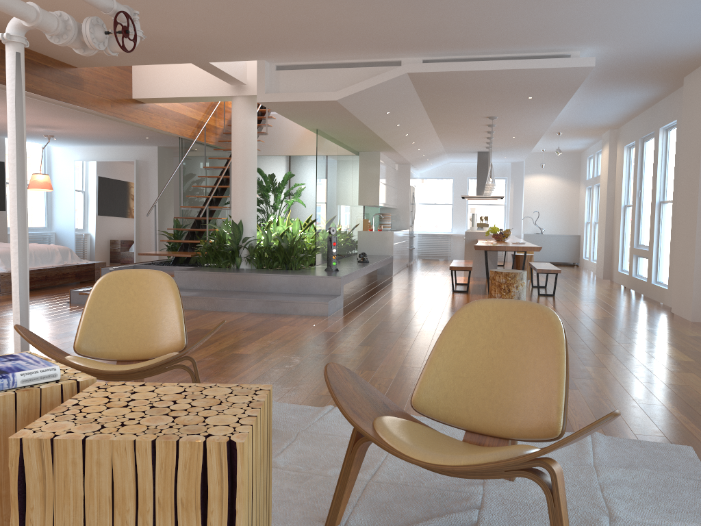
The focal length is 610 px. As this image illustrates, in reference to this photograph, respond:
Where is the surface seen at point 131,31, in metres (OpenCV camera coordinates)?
(-1.54, -1.62, 4.25)

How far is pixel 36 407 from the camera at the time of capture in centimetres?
180

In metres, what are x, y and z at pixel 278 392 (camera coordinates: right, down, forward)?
(-0.43, 0.77, 3.62)

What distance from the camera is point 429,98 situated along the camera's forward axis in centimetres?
749

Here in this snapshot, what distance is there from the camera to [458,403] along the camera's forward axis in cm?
222

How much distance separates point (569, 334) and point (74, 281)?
6997mm

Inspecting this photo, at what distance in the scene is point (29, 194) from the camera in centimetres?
1152

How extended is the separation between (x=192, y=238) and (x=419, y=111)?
374cm

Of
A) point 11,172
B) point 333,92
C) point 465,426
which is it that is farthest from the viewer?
point 333,92

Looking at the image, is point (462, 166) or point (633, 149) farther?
point (462, 166)

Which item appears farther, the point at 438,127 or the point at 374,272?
the point at 374,272

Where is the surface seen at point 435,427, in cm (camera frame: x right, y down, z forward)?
(42, 82, 303)

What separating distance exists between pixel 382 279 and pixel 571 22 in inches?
238

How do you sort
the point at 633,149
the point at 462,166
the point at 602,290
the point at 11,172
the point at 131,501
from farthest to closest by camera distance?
the point at 462,166
the point at 633,149
the point at 602,290
the point at 11,172
the point at 131,501

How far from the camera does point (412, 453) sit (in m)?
1.75

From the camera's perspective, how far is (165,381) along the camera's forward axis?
12.5 feet

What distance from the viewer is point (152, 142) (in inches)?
428

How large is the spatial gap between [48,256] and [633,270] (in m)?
8.86

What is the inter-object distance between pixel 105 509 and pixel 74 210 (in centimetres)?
1158

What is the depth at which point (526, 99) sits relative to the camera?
7441mm

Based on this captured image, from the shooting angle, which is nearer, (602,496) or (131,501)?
(131,501)

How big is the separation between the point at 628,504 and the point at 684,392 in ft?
6.06

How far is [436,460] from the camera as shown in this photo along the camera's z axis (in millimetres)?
1711
